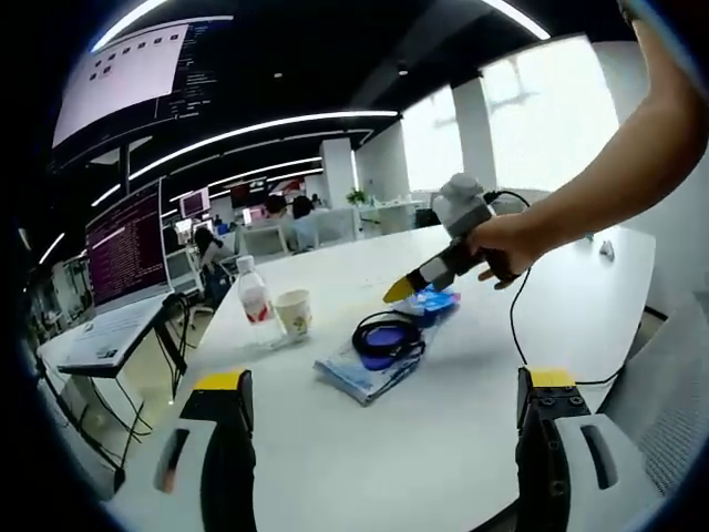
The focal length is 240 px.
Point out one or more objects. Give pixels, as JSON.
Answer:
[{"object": "clear sleeve", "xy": [360, 375]}]

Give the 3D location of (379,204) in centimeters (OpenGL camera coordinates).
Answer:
(3.7, 110.8, -364.7)

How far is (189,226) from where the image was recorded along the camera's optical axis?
2687mm

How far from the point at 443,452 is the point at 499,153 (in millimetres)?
3247

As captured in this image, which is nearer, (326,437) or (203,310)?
(326,437)

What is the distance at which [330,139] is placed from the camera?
5271 mm

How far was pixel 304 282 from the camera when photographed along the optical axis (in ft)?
2.42

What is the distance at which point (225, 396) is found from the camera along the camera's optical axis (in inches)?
2.86

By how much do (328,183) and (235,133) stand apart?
2.87 metres

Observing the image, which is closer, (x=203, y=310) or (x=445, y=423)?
(x=445, y=423)

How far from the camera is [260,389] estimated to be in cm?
29.8

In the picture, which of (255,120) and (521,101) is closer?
(521,101)

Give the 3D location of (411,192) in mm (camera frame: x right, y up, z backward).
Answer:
(728, 1724, -4731)

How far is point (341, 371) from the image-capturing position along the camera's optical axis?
1.058 ft

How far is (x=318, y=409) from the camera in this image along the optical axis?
0.865ft

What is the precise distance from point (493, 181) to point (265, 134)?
457.8 centimetres

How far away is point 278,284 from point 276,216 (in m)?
1.57

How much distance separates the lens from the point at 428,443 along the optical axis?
0.20m
